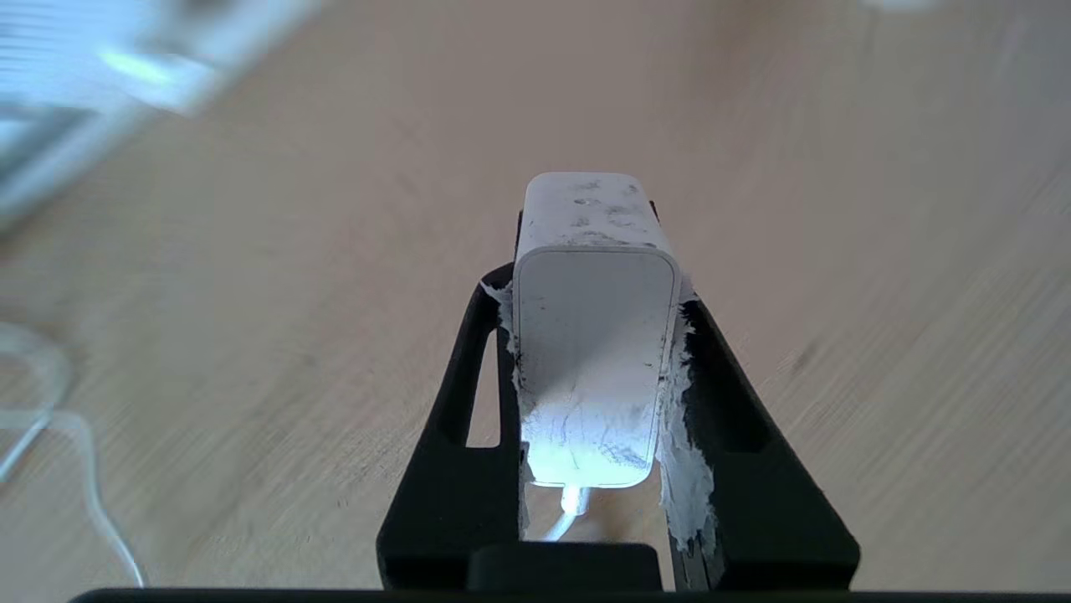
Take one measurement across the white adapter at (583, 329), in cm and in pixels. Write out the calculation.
Physical size ≈ 2.9 cm
Endpoints: (514, 327), (671, 333)
Apparent size = sqrt((671 - 514)^2 + (333 - 327)^2) = 157 px
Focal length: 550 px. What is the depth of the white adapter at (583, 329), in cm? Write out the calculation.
Distance = focal length * physical size / apparent size = 550 * 2.9 / 157 = 10.2 cm
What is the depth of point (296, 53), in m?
0.24
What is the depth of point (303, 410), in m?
0.23
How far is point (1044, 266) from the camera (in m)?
0.23
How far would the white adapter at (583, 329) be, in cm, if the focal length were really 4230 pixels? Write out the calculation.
Distance = focal length * physical size / apparent size = 4230 * 2.9 / 157 = 78.1 cm
